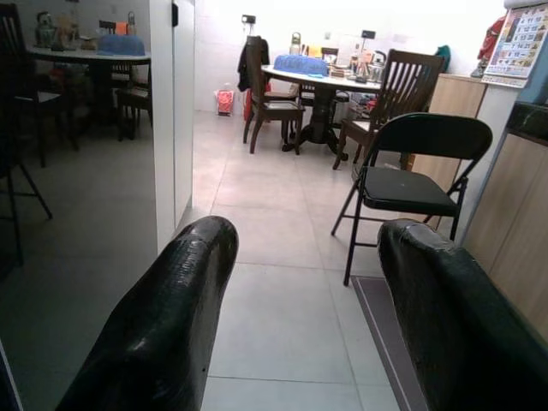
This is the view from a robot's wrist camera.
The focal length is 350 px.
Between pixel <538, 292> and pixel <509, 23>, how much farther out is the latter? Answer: 0.21 m
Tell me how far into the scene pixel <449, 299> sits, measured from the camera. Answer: 0.06 m
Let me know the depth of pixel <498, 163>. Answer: 1.25 m
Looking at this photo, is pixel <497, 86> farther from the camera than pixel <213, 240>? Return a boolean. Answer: true
